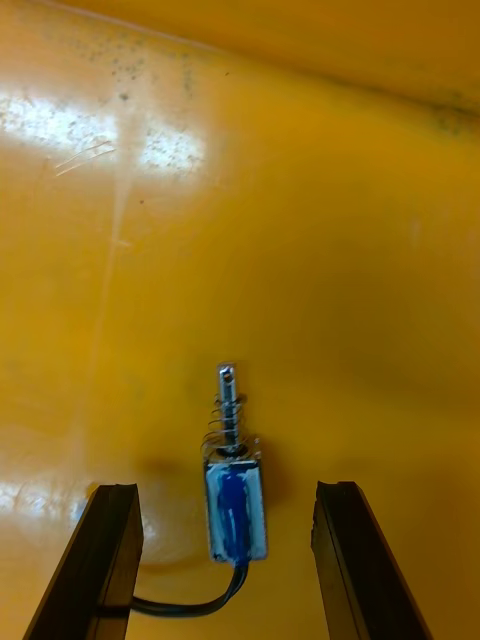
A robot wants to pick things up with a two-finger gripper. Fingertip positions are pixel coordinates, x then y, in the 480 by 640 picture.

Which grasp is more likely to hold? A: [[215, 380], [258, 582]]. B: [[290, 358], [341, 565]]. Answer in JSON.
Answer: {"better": "A", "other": "misses"}

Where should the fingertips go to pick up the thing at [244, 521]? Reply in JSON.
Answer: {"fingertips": [[168, 496], [301, 480]]}

